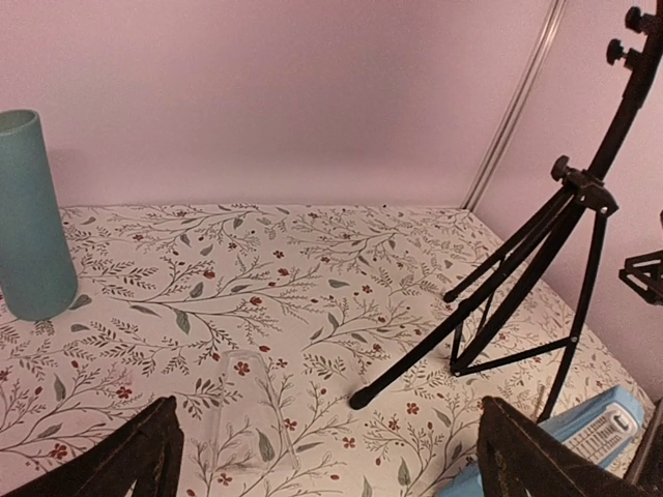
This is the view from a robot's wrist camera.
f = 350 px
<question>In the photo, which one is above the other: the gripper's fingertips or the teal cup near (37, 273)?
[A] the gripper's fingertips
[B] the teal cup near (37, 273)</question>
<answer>[B]</answer>
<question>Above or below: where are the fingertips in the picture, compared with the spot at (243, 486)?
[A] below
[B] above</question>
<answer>[B]</answer>
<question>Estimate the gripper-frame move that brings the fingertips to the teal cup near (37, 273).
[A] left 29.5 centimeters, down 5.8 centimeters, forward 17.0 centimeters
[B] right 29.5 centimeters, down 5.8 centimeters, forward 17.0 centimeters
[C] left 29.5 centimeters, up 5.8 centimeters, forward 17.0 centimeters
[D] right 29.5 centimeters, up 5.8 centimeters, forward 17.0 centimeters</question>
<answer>[A]</answer>
